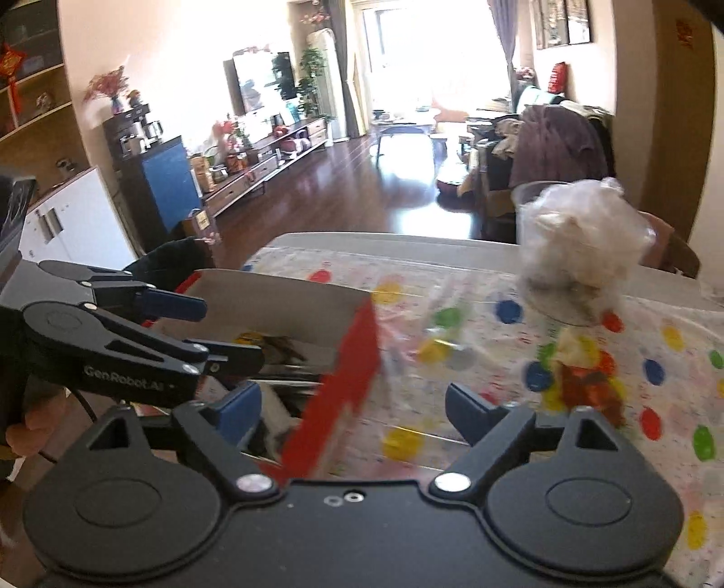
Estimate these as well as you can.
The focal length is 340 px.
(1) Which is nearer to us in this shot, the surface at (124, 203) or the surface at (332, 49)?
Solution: the surface at (124, 203)
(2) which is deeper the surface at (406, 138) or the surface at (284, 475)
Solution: the surface at (406, 138)
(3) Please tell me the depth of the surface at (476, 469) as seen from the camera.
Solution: 0.06m
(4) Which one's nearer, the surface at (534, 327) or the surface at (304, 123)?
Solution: the surface at (534, 327)
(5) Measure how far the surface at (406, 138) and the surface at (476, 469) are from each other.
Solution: 3.97m
